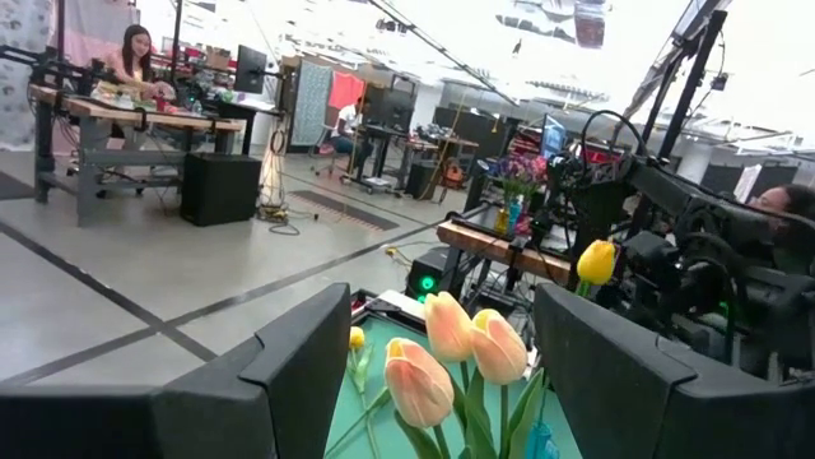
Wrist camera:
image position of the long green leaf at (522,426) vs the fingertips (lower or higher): lower
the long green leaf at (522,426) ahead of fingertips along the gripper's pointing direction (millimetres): 114
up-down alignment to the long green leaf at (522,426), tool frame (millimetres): down 157
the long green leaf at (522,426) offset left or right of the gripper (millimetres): right 64
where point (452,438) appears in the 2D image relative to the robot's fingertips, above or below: below
